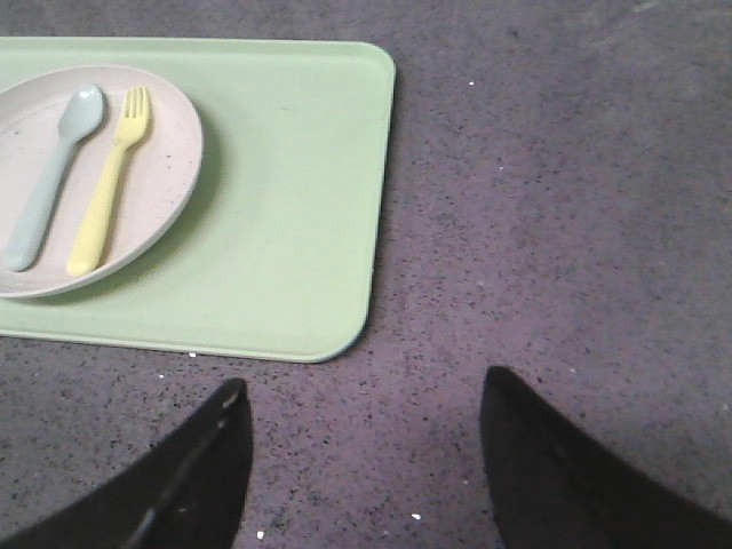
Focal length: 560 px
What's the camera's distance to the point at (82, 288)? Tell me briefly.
Somewhere near 361 mm.
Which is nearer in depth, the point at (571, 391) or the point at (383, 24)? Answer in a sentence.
The closer one is the point at (571, 391).
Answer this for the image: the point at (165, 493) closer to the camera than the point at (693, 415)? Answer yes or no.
Yes.
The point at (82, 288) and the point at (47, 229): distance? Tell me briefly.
Somewhere around 55 mm.
